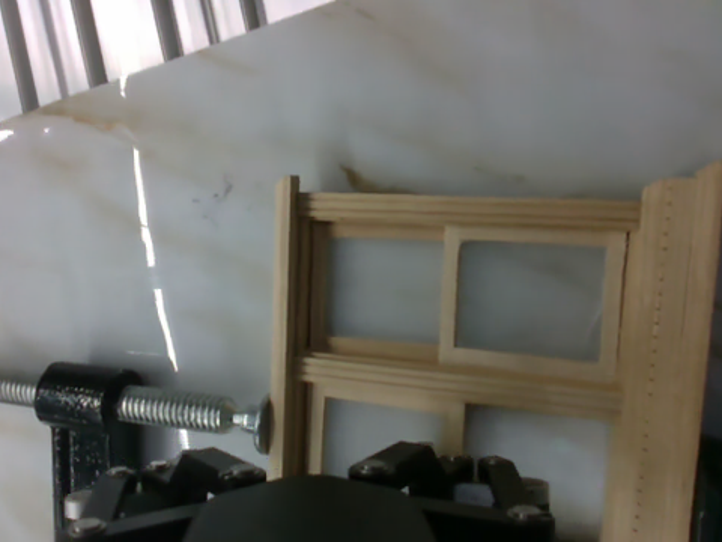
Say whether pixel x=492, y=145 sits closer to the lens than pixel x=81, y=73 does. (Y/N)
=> Y
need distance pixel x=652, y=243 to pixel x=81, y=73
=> about 24 centimeters
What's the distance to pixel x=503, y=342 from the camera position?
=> about 25 centimeters
